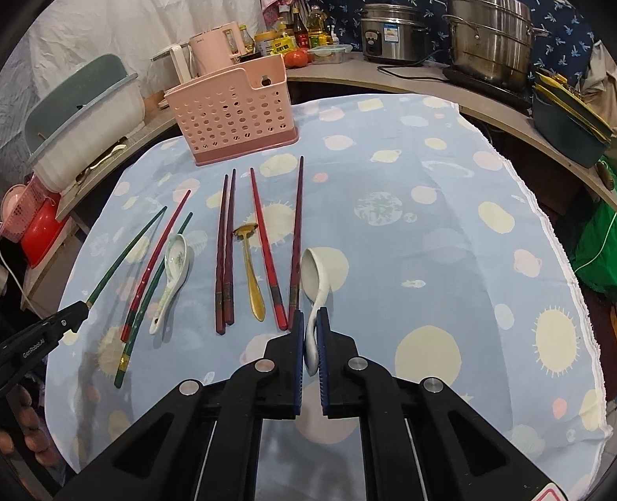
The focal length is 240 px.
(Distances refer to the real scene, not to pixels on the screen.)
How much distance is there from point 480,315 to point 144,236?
411 millimetres

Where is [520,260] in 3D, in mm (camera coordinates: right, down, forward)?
(208, 8, 172)

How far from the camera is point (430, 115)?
34.8 centimetres

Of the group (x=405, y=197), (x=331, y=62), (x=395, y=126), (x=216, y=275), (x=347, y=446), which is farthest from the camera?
(x=331, y=62)

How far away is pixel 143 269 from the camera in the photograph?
0.261 metres

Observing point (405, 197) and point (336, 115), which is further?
point (336, 115)

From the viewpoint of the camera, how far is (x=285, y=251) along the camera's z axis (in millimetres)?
239

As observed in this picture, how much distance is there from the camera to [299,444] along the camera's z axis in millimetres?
129

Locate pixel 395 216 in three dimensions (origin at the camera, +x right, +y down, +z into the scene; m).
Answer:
(0.088, -0.035, 0.238)

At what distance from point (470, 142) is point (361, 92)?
38.5 cm

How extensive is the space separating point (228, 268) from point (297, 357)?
0.174m

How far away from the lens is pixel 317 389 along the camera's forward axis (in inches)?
6.08

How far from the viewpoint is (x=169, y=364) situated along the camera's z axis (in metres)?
0.183

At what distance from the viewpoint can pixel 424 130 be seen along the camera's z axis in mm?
325

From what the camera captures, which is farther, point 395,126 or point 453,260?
point 395,126

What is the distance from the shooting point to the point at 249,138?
353 millimetres

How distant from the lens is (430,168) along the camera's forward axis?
0.273 meters

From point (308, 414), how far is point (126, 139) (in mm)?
791

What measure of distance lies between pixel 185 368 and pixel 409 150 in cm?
37.0

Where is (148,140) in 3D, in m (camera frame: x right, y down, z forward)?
(-0.402, -0.281, 0.473)

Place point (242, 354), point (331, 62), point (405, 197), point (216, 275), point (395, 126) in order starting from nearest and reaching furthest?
point (242, 354)
point (216, 275)
point (405, 197)
point (395, 126)
point (331, 62)

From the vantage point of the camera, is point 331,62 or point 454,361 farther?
point 331,62

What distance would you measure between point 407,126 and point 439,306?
0.304m
